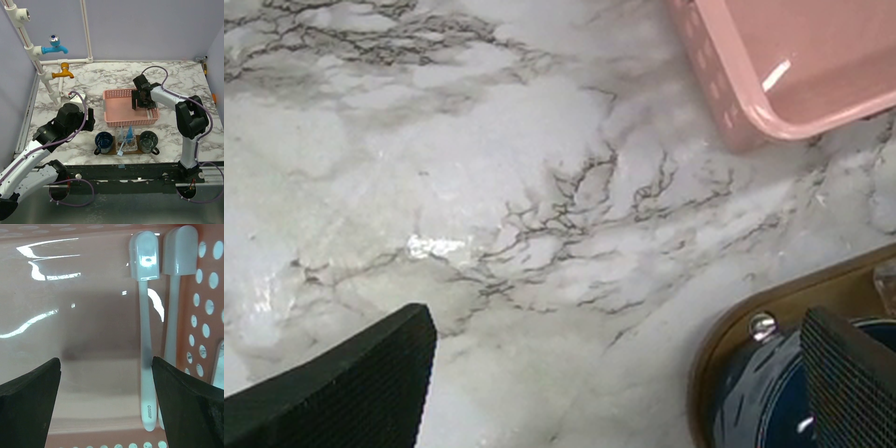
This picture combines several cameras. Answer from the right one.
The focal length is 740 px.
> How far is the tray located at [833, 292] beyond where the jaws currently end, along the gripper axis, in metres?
Roughly 0.104 metres
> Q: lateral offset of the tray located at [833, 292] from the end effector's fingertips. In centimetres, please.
Right 8.6 centimetres
